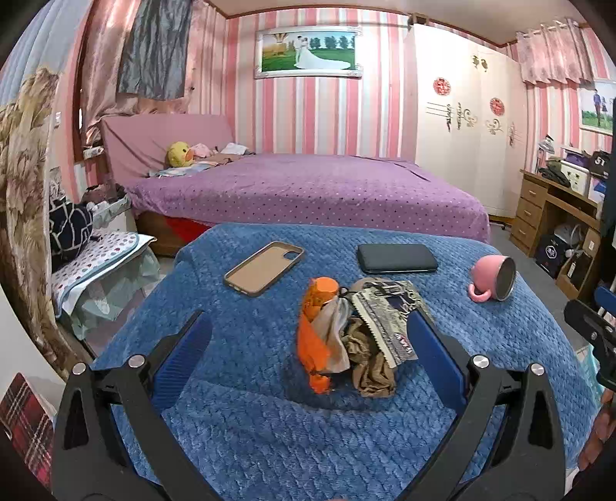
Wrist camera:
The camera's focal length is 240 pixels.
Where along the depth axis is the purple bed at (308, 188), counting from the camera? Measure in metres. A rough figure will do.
1.07
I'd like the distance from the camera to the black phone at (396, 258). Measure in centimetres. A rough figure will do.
42
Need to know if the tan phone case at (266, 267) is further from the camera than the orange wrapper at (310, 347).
yes
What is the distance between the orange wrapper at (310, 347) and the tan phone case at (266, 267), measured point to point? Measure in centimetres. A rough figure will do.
21
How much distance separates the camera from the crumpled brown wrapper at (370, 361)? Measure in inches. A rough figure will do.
8
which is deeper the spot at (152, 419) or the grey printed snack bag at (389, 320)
grey printed snack bag at (389, 320)
